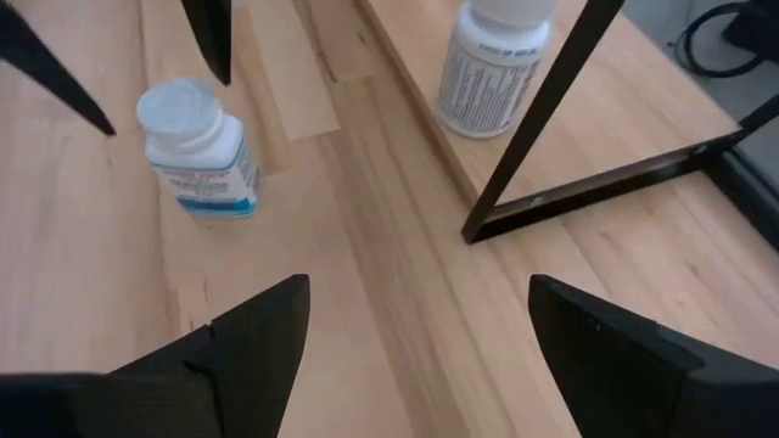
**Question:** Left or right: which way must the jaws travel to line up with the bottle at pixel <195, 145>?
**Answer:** left

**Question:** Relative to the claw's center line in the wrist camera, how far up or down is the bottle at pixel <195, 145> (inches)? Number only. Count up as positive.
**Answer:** 0.8

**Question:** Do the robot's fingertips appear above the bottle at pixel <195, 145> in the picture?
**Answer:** no

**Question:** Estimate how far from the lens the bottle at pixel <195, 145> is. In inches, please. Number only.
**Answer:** 7.9

